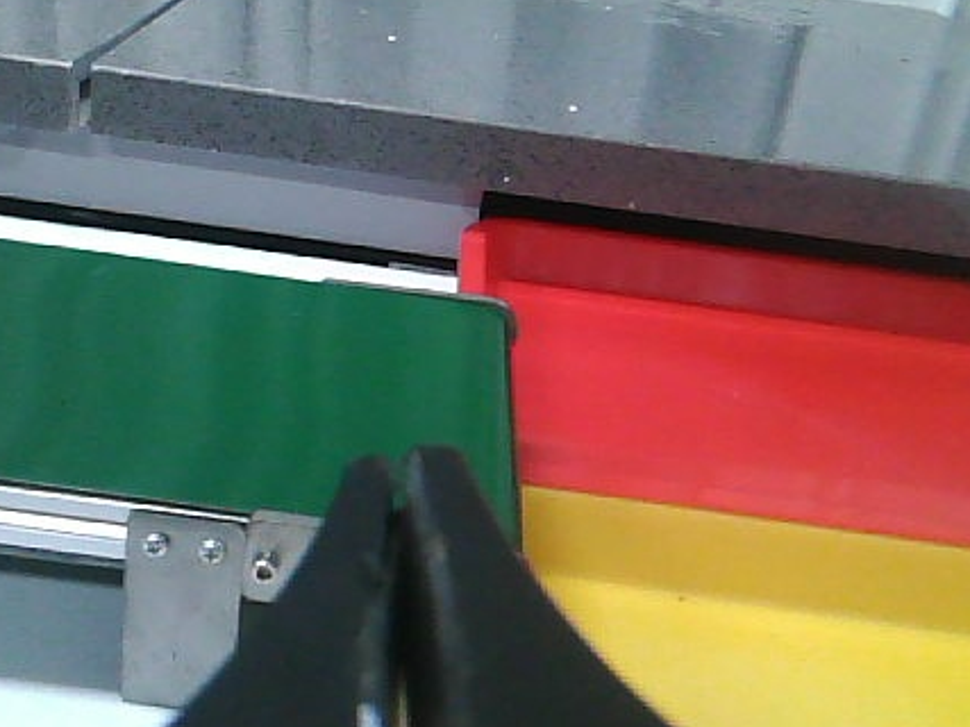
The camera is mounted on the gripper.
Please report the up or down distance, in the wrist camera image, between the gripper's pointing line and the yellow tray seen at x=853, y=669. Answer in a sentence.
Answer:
According to the wrist camera, the yellow tray seen at x=853, y=669 sits relative to the claw's center line at 19.7 centimeters down.
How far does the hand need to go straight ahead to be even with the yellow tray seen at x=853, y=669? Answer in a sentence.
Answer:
The approach depth from the fingertips to the yellow tray seen at x=853, y=669 is about 20.6 centimeters.
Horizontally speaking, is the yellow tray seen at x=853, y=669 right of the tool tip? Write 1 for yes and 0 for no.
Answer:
1
